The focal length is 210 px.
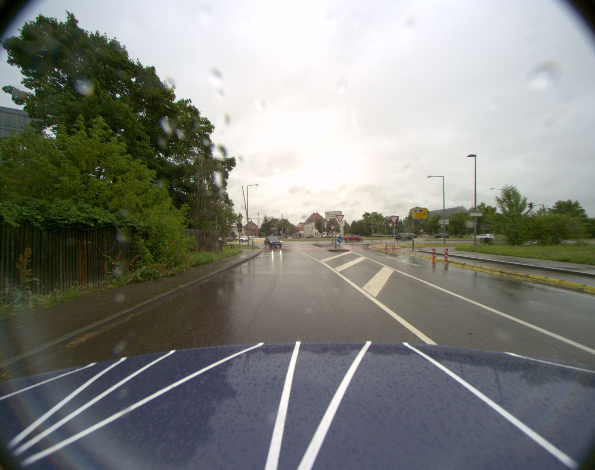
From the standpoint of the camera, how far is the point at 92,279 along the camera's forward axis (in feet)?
20.4

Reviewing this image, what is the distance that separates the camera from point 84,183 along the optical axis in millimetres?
8433

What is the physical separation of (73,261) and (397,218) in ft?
66.4

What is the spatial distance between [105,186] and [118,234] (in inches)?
120

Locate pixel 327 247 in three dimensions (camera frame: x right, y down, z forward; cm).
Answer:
(366, 132, 2620)

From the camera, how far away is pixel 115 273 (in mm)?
6755

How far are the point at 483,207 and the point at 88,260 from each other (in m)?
81.6

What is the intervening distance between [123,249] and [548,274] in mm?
16602

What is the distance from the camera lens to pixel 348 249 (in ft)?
79.1

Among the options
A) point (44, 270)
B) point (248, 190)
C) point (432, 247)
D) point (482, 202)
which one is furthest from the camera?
point (482, 202)

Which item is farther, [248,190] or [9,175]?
[248,190]

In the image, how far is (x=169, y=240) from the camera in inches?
343

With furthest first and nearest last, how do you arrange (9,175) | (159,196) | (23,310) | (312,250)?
1. (312,250)
2. (159,196)
3. (9,175)
4. (23,310)

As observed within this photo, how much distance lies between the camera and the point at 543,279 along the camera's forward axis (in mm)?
7560

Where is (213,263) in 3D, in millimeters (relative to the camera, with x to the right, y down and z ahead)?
(-5294, 1609, 12946)

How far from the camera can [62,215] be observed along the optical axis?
5182 millimetres

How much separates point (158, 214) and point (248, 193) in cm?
2314

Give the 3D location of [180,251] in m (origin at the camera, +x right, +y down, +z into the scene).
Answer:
(-5.08, 0.62, 9.00)

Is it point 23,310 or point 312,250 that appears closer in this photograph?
point 23,310

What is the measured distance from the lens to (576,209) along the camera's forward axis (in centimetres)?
6323

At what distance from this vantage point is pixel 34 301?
15.7 feet

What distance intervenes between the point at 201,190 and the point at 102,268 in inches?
450

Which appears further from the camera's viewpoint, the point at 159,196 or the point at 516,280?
the point at 159,196
